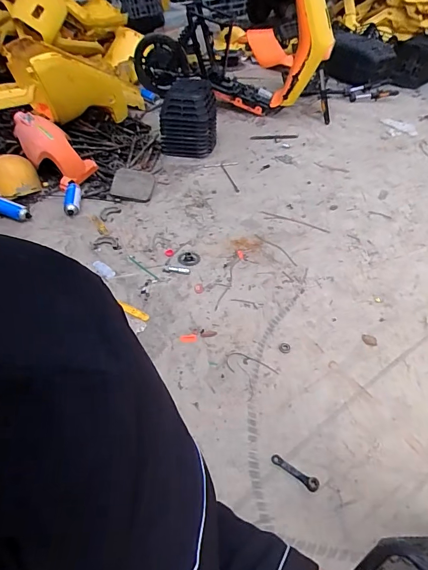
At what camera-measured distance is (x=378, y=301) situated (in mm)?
1361

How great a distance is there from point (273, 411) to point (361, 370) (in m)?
0.31

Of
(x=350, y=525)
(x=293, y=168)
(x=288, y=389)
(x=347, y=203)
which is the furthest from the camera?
(x=293, y=168)

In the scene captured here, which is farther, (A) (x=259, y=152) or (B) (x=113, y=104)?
(A) (x=259, y=152)

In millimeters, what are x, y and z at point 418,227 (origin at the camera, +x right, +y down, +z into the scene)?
(890, -250, 1661)

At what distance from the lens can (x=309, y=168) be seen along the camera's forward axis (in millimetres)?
1975

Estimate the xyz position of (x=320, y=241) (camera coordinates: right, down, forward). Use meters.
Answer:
(0.441, -0.178, 1.574)

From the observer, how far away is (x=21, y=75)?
1644 millimetres

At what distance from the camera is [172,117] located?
1.85m

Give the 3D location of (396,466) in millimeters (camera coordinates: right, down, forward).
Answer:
(462, 460, 965)

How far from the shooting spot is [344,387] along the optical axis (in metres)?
1.12

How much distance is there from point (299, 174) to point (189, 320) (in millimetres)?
1079

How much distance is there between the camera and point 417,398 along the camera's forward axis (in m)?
1.10

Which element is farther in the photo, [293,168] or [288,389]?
[293,168]

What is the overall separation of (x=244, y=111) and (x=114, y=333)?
7.986 feet

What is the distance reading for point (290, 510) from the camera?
0.89 meters

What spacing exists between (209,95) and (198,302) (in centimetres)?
108.7

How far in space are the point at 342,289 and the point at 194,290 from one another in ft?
1.78

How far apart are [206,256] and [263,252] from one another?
228 mm

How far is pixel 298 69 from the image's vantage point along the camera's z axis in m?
2.19

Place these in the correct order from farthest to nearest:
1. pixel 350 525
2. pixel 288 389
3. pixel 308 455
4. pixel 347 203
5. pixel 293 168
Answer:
pixel 293 168 > pixel 347 203 > pixel 288 389 > pixel 308 455 > pixel 350 525

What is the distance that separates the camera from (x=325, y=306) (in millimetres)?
1331

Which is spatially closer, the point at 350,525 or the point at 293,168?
the point at 350,525
